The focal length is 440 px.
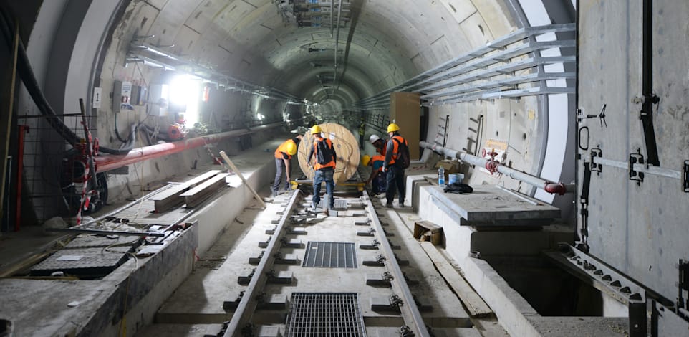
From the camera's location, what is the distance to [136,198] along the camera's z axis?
307 inches

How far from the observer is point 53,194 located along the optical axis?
20.2 feet

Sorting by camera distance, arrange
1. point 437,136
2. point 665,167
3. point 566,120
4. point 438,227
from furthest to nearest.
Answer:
point 437,136, point 438,227, point 566,120, point 665,167

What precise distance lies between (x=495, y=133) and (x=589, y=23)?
3774 millimetres

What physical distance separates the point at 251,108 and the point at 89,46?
13062mm

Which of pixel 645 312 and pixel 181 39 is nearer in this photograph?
pixel 645 312

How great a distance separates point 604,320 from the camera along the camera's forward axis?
3961 millimetres

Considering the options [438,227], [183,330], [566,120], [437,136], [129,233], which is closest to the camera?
[183,330]

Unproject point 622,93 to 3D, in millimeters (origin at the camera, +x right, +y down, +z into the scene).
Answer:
(2616, -705, 4188)

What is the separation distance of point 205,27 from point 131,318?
787cm

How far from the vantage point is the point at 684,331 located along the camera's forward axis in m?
3.18

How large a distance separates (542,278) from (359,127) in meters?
20.8

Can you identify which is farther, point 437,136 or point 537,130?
point 437,136

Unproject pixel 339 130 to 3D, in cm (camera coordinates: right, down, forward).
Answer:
(-14, -97, 1122)

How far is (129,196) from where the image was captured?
803cm

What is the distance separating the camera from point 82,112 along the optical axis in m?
6.20

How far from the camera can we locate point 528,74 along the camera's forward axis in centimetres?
682

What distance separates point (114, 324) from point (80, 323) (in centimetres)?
57

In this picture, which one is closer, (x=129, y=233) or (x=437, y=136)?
(x=129, y=233)

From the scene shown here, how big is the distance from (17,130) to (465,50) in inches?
306

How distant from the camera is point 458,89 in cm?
959

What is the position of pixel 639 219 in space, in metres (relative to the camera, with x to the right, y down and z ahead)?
(2.63, 0.45, 3.96)

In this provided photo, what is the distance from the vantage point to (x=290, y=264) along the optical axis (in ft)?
20.2
